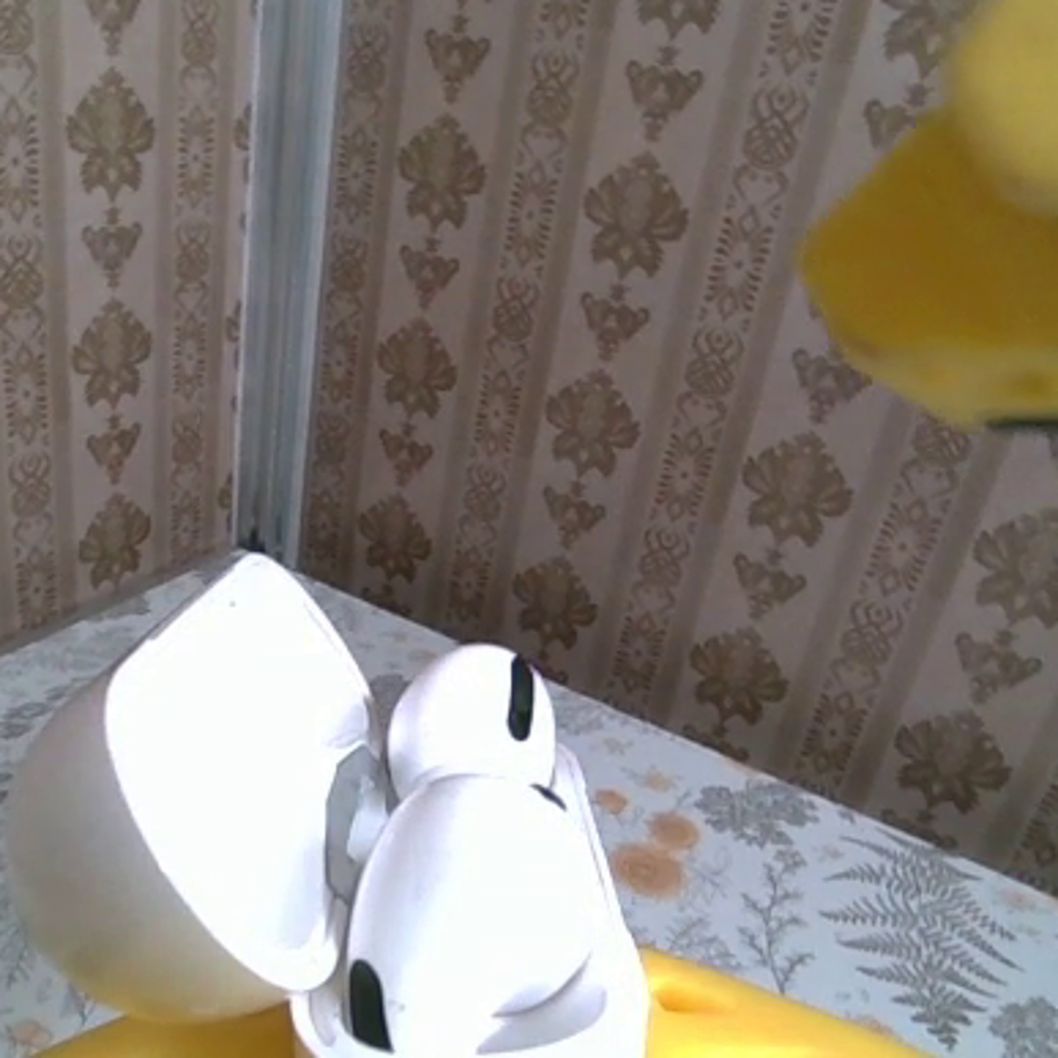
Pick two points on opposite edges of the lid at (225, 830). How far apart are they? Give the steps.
Physical size ≈ 2.1 cm
Edge pixels: (100, 684), (337, 960)
Size in the image = √((337 − 100)² + (960 − 684)²) = 364 px
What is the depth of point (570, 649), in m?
0.785
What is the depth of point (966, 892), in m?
0.585
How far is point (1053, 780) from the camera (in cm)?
63.2
